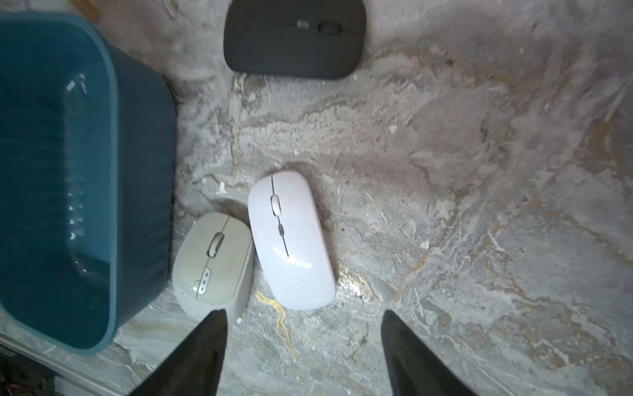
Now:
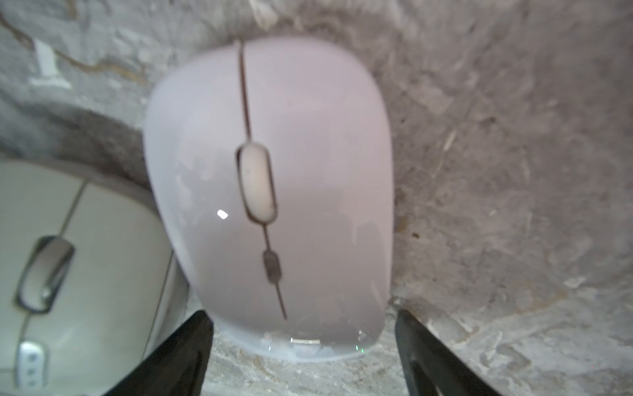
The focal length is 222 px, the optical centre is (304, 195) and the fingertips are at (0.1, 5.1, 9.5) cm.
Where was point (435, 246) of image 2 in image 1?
[353, 233]
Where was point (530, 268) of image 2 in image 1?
[399, 239]
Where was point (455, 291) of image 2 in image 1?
[373, 259]
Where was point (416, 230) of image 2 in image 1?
[342, 227]
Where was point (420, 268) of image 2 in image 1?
[352, 247]
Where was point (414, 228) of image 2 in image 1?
[341, 226]
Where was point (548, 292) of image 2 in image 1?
[418, 253]
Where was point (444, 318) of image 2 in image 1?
[378, 281]
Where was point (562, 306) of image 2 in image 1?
[431, 262]
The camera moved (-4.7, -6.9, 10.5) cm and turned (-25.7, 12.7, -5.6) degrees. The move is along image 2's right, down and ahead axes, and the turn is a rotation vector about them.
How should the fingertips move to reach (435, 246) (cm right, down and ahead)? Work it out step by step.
Same point in image 1: (353, 233)
Lens distortion: small
With the camera's turn undone = (353, 233) rotated by (25.7, -12.7, 5.6) degrees = (304, 134)
Parallax in x = 304 - 435 = -131 px
Pixels from centre = 304 - 304 = 0 px
Depth = (focal length * move right - pixels from centre * move ahead) / parallax = (222 * (-4.7) - 0 * 10.5) / (-131) = (-1043.4 - 0) / (-131) = -1043.4 / (-131) = 8.0 cm
Right of the camera = (x - centre x) * depth / focal length = (435 - 304) * 8.0 / 222 = 4.7 cm
Down from the camera = (y - centre y) * depth / focal length = (246 - 195) * 8.0 / 222 = 1.8 cm
From the fingertips = (right, down, depth) - fingertips = (4.7, 1.8, 8.0) - (0.1, 5.1, 9.5) = (4.6, -3.3, -1.5) cm
Would closing now pinch that exact spot? no
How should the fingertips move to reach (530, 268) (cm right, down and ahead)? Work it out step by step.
Same point in image 1: (399, 239)
Lens distortion: small
With the camera's turn undone = (399, 239) rotated by (25.7, -12.7, 5.6) degrees = (345, 144)
Parallax in x = 345 - 530 = -185 px
Pixels from centre = 345 - 304 = 41 px
Depth = (focal length * move right - pixels from centre * move ahead) / parallax = (222 * (-4.7) - 41 * 10.5) / (-185) = (-1043.4 - 430.5) / (-185) = -1473.9 / (-185) = 8.0 cm
Right of the camera ≈ 8.2 cm
Down from the camera ≈ 2.4 cm
From the fingertips = (right, down, depth) - fingertips = (8.2, 2.4, 8.0) - (0.1, 5.1, 9.5) = (8.1, -2.7, -1.5) cm
Would closing now pinch that exact spot? no
